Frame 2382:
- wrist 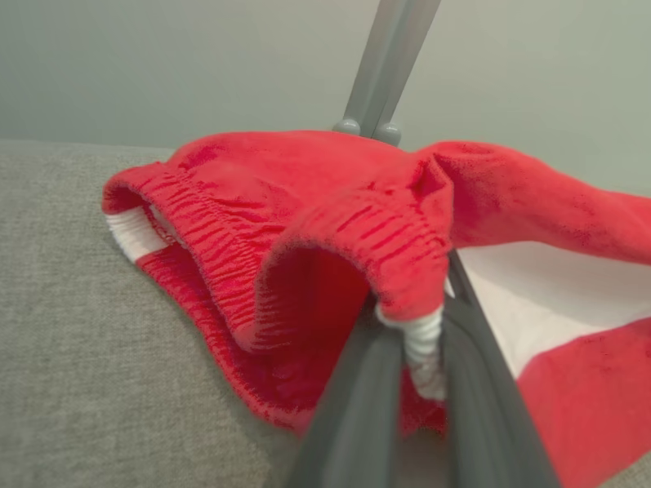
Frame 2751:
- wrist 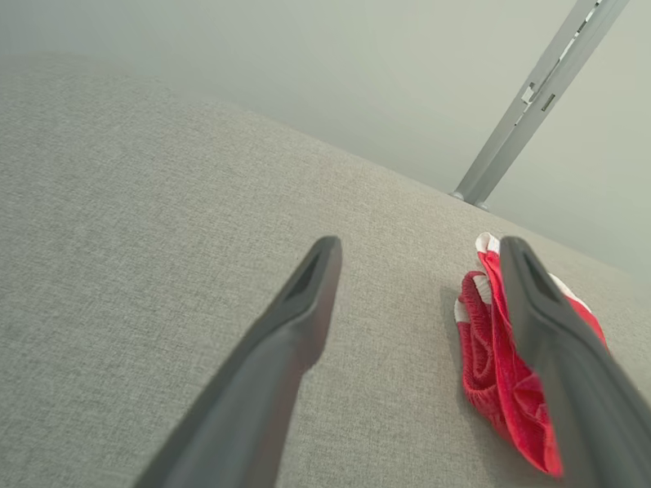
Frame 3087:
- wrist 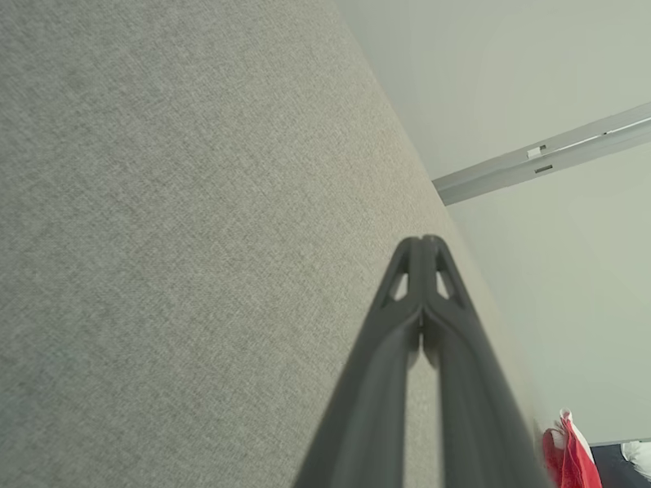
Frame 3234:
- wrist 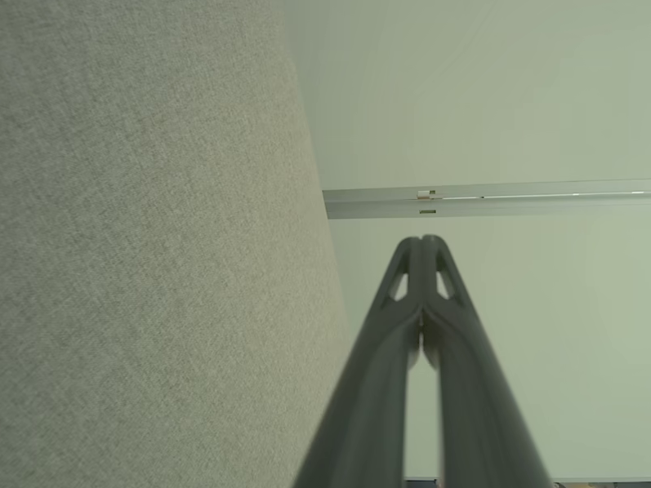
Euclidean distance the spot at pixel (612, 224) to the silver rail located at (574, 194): 11.9 cm.
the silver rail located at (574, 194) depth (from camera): 70.7 cm.
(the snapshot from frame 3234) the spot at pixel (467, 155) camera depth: 72.3 cm.
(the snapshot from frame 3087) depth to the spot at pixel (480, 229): 85.5 cm.
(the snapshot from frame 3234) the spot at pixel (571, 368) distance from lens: 95.1 cm.
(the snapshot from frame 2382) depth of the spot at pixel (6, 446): 11.5 cm.
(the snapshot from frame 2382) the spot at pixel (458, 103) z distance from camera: 55.2 cm.
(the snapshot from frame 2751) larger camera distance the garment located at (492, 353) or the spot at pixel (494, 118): The spot at pixel (494, 118).
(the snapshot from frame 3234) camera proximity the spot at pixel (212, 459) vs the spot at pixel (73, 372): The spot at pixel (73, 372).
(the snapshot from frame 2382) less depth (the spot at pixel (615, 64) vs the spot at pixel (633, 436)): The spot at pixel (633, 436).
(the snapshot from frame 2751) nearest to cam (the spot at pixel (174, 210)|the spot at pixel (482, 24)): The spot at pixel (174, 210).
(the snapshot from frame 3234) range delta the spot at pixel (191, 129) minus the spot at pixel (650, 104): -33.6 cm.
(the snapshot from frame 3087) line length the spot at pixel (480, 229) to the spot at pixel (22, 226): 83.7 cm.
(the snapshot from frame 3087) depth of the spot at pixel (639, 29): 51.9 cm.
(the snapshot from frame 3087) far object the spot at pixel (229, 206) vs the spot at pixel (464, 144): The spot at pixel (464, 144).
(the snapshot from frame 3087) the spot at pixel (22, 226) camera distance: 15.3 cm.
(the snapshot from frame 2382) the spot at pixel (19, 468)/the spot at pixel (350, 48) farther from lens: The spot at pixel (350, 48).
